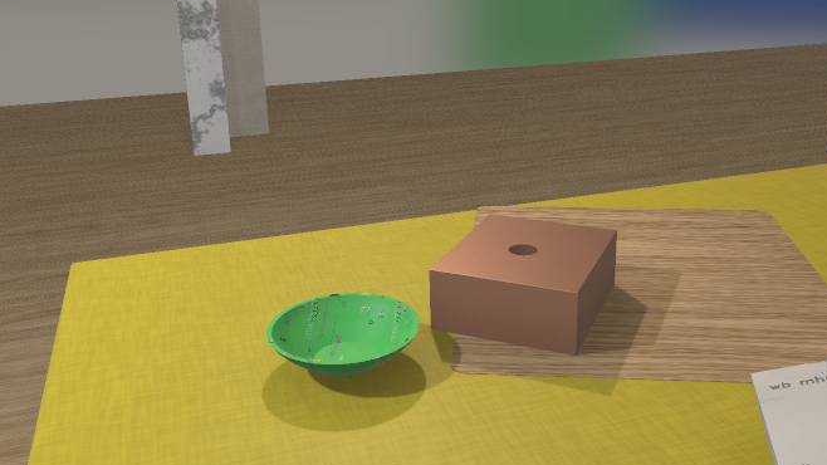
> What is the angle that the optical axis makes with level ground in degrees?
21
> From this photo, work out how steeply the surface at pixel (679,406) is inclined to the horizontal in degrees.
0
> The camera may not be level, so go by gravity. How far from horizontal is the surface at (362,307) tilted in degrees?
46
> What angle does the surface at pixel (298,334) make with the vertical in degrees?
50
